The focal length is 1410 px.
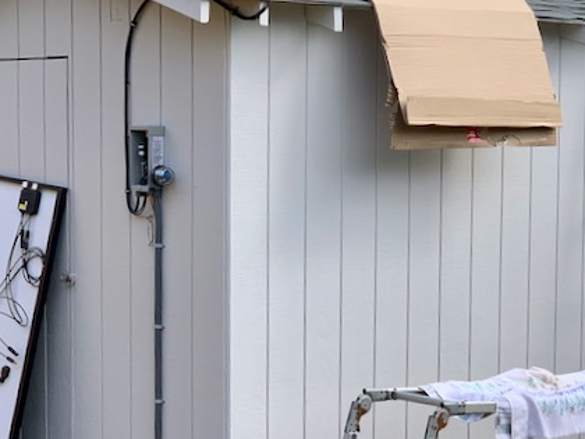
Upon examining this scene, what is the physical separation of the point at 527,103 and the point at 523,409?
4.48 feet

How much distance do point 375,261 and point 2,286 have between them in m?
1.65

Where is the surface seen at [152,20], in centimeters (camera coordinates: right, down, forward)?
(-54, -76, 545)

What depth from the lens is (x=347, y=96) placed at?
5.48m

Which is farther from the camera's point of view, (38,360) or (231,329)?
(38,360)

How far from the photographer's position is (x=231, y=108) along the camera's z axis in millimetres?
5112

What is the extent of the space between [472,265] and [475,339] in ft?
1.06

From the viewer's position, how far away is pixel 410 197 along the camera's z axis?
5718 mm

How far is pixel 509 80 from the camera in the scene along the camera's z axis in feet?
18.4

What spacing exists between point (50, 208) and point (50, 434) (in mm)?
988

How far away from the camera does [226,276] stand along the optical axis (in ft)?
16.9

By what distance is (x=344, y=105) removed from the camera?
5474 millimetres

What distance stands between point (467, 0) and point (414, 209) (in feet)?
2.87

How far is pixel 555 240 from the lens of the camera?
6.31m

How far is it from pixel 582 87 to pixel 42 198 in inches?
96.2

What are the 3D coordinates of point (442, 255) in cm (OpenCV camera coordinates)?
(63, 15, 586)

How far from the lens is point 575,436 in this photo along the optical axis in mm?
6467

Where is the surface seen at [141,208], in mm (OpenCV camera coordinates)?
(-587, -43, 5501)

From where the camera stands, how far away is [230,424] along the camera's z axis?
5.18m
